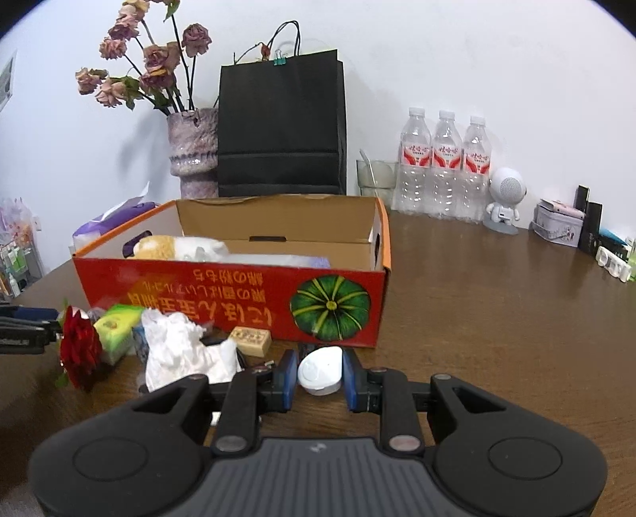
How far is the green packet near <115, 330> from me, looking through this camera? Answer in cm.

about 21.6cm

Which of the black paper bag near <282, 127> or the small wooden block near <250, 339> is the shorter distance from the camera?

the small wooden block

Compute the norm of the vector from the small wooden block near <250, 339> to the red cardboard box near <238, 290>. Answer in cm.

about 4.0cm

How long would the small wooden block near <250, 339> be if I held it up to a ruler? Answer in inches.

about 1.4in

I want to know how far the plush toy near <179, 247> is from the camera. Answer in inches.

about 12.1in

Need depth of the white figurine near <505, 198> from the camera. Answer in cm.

about 48.9cm

